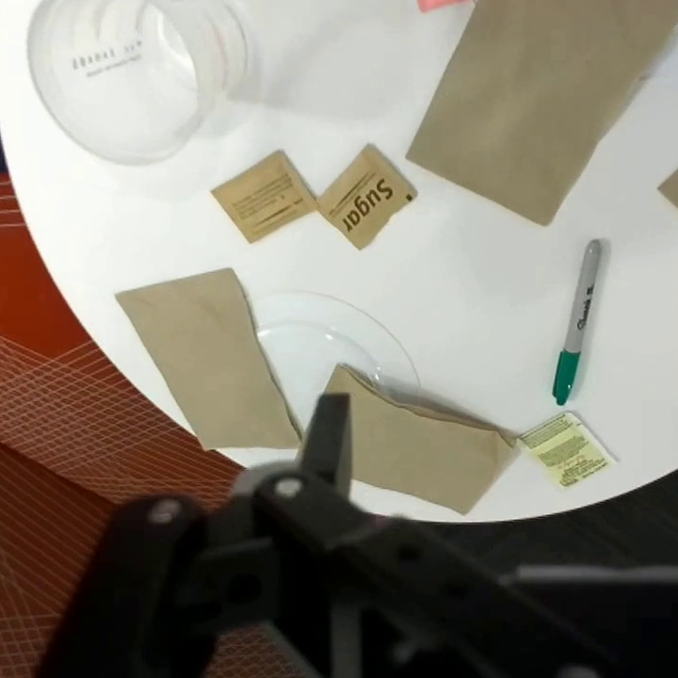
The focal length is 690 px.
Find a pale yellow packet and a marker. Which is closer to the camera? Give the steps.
Pale yellow packet: pixel (565, 448), depth ≈ 56.0 cm
Marker: pixel (578, 319), depth ≈ 49.2 cm
Depths: 49.2 < 56.0
Closer: marker
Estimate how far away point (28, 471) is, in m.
1.040
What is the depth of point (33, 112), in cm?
48.5
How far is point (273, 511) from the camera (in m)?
0.110
